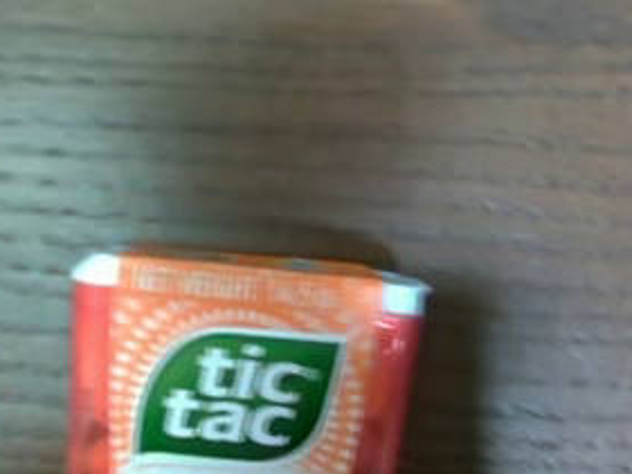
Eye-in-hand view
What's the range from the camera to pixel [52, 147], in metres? 0.090 metres
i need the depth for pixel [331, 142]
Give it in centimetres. 9.5 centimetres
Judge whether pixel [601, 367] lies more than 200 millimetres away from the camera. no
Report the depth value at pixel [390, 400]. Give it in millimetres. 80 millimetres
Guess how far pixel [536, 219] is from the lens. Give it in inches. 3.9 inches
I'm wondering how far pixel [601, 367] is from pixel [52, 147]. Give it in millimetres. 77 millimetres
